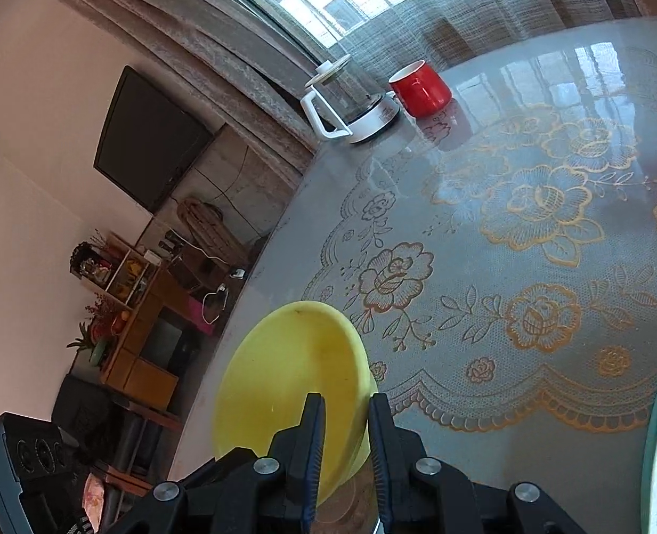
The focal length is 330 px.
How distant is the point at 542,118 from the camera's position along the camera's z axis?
0.31 metres

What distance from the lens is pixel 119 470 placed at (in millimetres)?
1799

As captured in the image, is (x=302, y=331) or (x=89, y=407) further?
(x=89, y=407)

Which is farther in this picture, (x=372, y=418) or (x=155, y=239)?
(x=155, y=239)

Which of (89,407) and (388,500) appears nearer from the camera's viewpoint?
(388,500)

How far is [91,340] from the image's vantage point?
2189 millimetres

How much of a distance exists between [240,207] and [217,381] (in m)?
1.45

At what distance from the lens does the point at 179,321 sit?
2765 millimetres

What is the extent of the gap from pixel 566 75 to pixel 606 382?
451 mm

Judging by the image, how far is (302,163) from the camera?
1.30 m

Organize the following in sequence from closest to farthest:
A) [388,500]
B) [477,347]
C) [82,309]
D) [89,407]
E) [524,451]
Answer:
[388,500]
[524,451]
[477,347]
[89,407]
[82,309]

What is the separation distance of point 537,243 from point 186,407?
2558 millimetres

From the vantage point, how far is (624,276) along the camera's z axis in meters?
0.15

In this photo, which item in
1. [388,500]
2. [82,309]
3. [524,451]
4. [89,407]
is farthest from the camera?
[82,309]

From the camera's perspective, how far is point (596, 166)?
0.22 metres

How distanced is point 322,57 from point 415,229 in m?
0.88

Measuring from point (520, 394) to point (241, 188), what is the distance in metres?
1.68

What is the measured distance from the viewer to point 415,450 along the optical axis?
82 mm

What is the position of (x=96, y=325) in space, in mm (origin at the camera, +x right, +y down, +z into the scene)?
(-2000, 414, 2267)

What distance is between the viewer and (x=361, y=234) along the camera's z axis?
16.34 inches

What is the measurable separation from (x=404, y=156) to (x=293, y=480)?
0.47 meters

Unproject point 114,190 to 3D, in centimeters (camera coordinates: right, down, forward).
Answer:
(-157.9, -62.5, 201.2)

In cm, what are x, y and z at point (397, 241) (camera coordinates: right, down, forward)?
(7.5, -2.9, 35.2)
